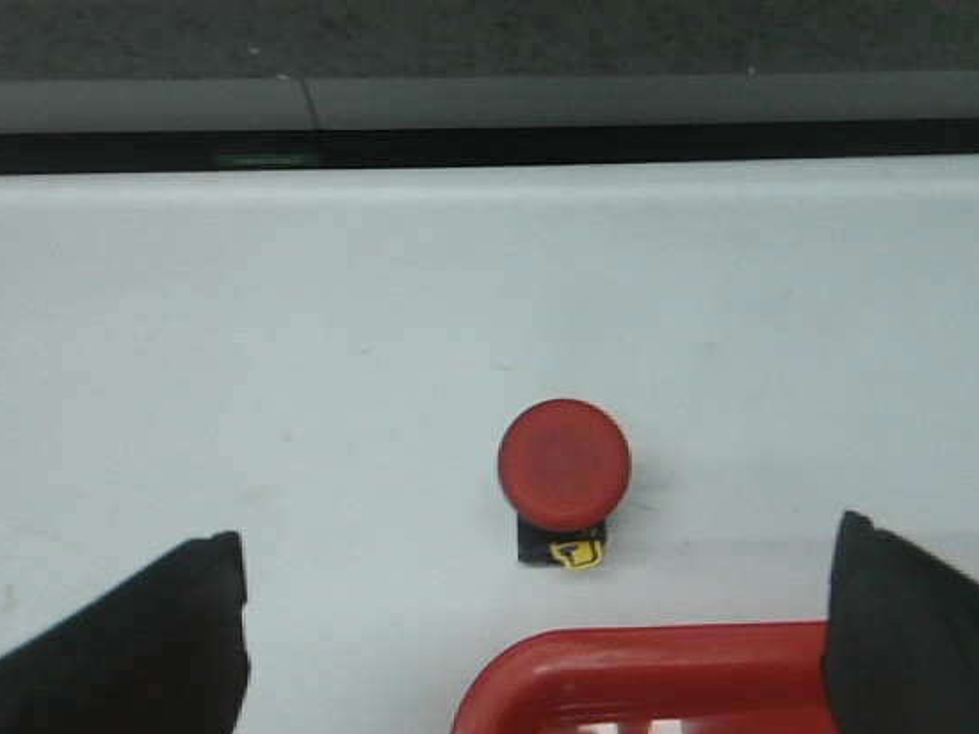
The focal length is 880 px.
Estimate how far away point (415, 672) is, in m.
0.286
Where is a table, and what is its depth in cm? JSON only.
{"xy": [321, 357], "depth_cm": 32.4}
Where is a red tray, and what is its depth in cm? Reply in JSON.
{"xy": [499, 715], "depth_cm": 25.4}
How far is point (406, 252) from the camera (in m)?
0.340
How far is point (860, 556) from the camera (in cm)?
10.7
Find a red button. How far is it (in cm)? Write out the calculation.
Location: (566, 464)
Edge pixels: (499, 465), (631, 465)
Span in pixels = 631 - 499 = 132 px
True span ~ 3.6 cm
Distance = focal length * true span / span in pixels = 880 * 3.6 / 132 = 24.0 cm
